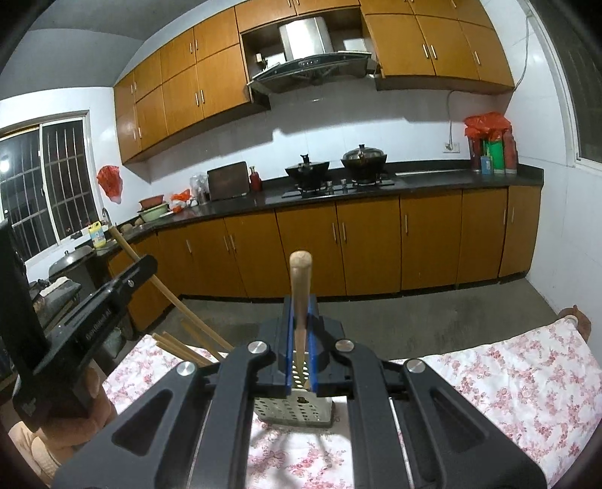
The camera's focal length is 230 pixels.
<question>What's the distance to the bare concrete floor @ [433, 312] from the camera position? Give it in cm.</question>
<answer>Around 126.4 centimeters.</answer>
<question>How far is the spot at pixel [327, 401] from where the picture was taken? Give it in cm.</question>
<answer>It's roughly 26.4 centimeters from the lens.</answer>
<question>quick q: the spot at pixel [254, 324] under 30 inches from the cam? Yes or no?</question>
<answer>no</answer>
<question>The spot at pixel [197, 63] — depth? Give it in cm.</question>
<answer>I'd say 128.2 centimeters.</answer>
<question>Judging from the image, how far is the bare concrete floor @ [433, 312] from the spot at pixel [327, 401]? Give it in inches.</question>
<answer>That's roughly 51.7 inches.</answer>
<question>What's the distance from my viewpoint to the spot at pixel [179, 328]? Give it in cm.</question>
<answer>Depth: 158.9 centimeters.</answer>
